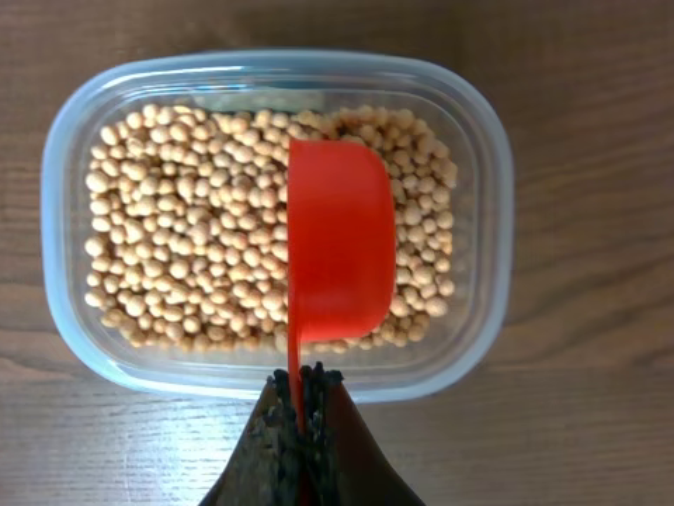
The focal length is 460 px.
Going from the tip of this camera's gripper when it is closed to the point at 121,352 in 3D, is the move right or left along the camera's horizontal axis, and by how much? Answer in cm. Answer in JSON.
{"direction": "left", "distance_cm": 6.8}

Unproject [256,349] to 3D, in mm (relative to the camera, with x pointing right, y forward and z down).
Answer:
(-31, 173, 37)

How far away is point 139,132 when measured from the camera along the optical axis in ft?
0.527

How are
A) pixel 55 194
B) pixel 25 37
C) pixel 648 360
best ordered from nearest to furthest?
pixel 55 194
pixel 25 37
pixel 648 360

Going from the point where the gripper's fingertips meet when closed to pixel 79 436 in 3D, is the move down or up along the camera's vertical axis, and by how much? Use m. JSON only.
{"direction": "down", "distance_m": 0.063}

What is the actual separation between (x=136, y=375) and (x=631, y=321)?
230 mm

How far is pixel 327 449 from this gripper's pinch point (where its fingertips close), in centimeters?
3.1

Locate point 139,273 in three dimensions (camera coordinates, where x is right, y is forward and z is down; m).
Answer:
(-0.074, 0.164, 0.008)

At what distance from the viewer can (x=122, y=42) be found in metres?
0.211

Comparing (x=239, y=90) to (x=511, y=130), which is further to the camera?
(x=511, y=130)

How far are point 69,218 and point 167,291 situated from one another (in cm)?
4.3

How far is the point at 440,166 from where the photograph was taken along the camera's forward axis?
0.178 m

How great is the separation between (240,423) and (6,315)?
0.135 metres

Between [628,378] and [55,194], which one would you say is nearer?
[55,194]

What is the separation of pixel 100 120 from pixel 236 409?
6.06 inches

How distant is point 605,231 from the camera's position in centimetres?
23.3

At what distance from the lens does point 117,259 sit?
0.535 ft

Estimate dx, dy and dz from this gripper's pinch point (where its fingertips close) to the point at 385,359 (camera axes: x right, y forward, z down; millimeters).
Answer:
(27, 77, 5)

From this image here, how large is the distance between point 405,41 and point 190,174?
0.124 meters

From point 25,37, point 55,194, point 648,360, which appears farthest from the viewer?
point 648,360

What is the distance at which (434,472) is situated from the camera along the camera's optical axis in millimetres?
240

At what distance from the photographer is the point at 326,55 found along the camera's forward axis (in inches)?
5.91

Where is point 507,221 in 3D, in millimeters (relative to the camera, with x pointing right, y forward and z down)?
(57, 161, -11)

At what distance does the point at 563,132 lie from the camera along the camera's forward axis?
228mm

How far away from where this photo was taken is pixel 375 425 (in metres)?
0.236

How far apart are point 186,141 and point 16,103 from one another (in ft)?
0.386
